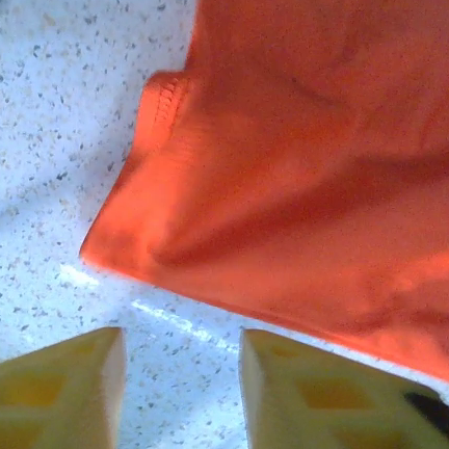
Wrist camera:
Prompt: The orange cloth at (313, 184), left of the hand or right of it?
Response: Easy: right.

